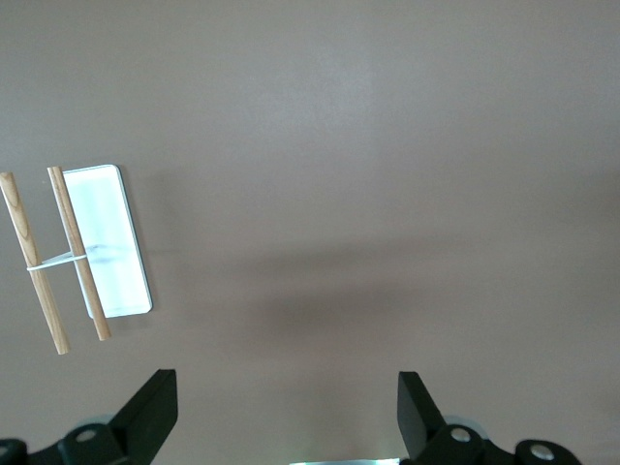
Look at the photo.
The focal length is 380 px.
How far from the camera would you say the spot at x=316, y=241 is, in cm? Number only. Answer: 58.3
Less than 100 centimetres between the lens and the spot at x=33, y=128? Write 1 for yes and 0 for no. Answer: 1
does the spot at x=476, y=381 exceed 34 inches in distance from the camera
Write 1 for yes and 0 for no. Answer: 0
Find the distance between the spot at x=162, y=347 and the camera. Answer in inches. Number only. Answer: 25.0
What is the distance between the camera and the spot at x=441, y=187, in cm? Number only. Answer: 55.6
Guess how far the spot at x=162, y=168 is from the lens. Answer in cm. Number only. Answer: 56.7
